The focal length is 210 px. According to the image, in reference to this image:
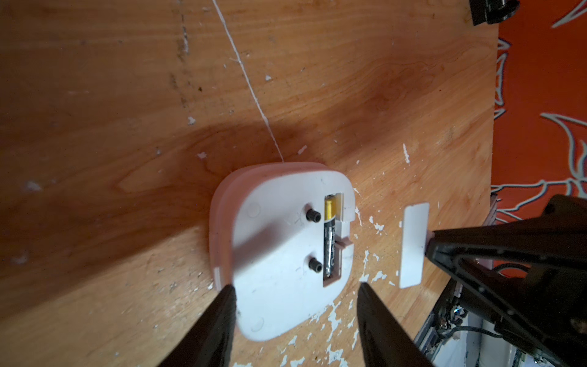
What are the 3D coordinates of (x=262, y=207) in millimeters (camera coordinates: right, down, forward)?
(-17, 14, 101)

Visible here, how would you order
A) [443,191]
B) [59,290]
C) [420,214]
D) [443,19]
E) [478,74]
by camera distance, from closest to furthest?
[59,290] < [420,214] < [443,19] < [443,191] < [478,74]

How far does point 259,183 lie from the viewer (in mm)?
100

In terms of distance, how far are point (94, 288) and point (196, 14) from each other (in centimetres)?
13.5

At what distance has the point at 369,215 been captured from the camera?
0.220 metres

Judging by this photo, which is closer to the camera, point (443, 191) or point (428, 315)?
point (443, 191)

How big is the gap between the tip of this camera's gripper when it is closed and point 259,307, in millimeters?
24

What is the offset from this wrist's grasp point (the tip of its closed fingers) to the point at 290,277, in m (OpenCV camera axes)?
(-0.004, 0.001, 0.019)

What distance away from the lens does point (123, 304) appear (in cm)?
10.3

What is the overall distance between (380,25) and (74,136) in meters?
0.234

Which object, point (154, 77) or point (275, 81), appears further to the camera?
point (275, 81)

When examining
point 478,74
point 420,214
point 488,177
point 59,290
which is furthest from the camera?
point 488,177

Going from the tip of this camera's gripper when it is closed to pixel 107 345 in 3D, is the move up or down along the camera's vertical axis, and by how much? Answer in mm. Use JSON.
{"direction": "down", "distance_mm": 27}

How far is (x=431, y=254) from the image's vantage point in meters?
0.142

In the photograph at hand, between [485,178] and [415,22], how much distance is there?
41.5 centimetres

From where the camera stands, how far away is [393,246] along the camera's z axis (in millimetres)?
259

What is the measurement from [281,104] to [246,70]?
2.9cm

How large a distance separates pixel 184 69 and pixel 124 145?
4.5 cm

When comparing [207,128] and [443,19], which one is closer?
[207,128]

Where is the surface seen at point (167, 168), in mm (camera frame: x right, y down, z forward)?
(-67, -5, 107)

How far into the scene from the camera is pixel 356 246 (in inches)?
8.36

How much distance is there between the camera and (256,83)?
0.130m

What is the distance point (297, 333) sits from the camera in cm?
17.8

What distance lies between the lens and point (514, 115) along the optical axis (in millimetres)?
476

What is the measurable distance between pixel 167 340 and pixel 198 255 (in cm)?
4.7

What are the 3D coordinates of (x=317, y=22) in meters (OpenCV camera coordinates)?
(0.015, -0.107, 0.151)

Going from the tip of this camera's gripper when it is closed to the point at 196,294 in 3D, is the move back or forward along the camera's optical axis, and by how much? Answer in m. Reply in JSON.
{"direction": "forward", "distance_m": 0.029}
